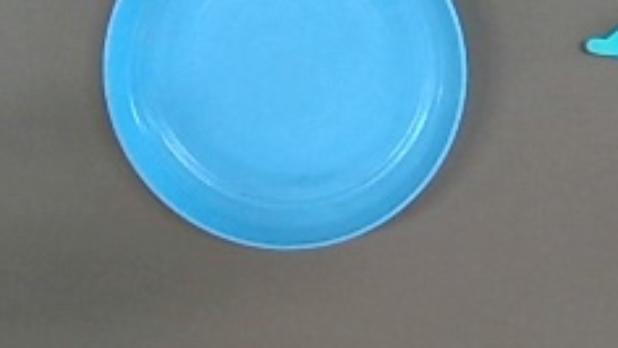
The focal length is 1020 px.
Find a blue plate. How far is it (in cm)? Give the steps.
Position in the image: (286, 64)
Edges: (106, 70), (464, 70)
Size in pixels = 464 − 106 = 358 px
True size ≈ 19.7 cm
Depth = focal length × true size ÷ size in pixels = 1020 × 19.7 ÷ 358 = 56.1 cm
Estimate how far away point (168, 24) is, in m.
0.567
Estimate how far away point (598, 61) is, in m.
0.574
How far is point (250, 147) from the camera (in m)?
0.577
